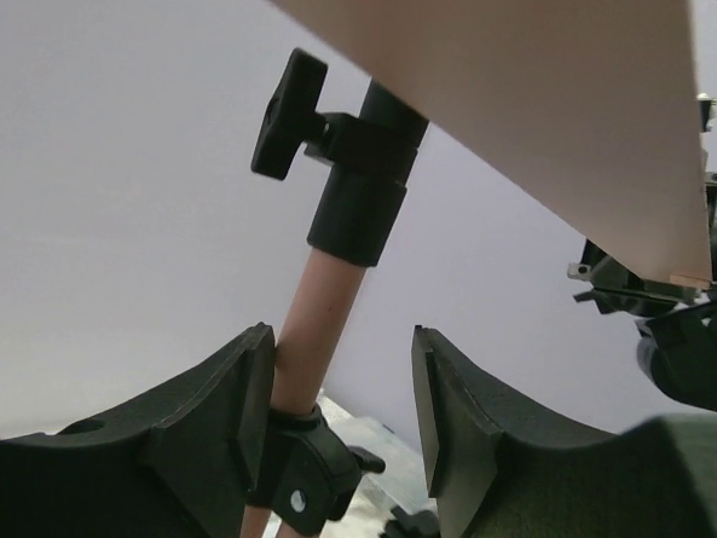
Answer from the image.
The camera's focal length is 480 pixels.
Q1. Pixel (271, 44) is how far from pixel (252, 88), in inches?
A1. 2.4

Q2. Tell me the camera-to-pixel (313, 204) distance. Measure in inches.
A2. 30.8

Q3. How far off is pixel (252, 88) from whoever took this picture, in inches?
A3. 24.2

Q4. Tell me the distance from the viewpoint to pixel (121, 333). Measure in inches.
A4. 23.7

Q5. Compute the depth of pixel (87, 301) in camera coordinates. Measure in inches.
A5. 21.9

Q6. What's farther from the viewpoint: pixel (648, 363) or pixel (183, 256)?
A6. pixel (183, 256)

